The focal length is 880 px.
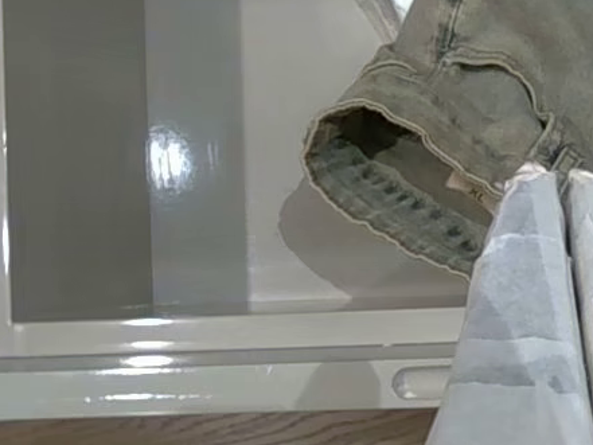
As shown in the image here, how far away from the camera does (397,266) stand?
0.500 meters

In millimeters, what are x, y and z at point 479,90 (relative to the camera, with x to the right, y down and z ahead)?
(91, -65, 416)

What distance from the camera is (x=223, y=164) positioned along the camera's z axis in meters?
0.528

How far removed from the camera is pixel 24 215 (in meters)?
0.412

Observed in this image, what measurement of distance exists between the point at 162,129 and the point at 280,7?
0.327ft

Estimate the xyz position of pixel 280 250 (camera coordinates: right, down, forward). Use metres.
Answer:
(-0.005, 0.016, 0.517)

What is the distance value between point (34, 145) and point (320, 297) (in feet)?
0.571

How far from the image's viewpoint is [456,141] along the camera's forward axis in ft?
1.194

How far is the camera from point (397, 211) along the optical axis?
0.382 meters

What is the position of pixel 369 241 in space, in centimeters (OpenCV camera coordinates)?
(4.5, 1.0, 50.3)

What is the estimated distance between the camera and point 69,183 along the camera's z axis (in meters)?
0.449

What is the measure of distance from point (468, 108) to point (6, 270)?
21.3cm

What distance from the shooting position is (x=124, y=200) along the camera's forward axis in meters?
0.507

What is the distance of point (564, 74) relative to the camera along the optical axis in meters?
0.407

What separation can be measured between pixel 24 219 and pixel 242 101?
6.34 inches

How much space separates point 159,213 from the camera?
1.753ft
